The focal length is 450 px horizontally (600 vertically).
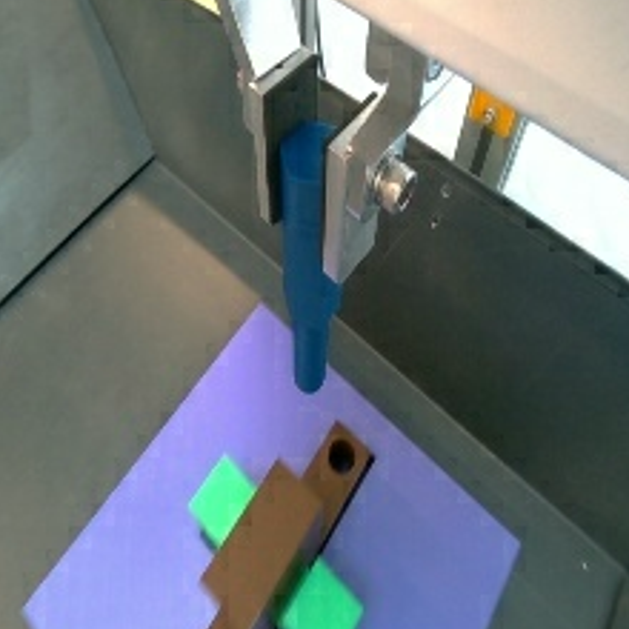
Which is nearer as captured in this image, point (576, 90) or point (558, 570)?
point (576, 90)

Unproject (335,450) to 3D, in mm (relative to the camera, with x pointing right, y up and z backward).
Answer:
(15, -72, -317)

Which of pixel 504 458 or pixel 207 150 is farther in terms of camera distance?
pixel 207 150

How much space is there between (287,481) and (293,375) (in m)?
0.12

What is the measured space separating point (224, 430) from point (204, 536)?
0.06m

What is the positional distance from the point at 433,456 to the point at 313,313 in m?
0.24

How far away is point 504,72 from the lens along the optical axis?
0.07m

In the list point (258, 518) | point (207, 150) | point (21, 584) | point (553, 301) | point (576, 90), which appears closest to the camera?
point (576, 90)

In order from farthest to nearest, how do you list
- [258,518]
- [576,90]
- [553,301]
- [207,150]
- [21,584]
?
[207,150]
[21,584]
[553,301]
[258,518]
[576,90]

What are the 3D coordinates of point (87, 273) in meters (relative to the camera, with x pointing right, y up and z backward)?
(-0.234, 0.032, -0.445)

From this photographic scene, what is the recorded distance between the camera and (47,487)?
0.35 m

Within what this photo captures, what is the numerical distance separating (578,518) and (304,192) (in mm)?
332

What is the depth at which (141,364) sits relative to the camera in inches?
15.87

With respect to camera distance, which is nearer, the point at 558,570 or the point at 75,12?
the point at 558,570

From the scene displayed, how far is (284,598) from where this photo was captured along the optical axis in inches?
9.15

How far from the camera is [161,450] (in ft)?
1.03

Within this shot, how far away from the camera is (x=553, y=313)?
0.30 metres

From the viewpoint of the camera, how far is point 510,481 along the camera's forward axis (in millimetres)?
369

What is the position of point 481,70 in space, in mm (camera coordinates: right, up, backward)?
(26, 29, -72)

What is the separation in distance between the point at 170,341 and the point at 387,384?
0.20 meters

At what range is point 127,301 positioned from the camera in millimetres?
432

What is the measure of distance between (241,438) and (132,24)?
34.4 centimetres

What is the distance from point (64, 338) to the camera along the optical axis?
1.353 feet
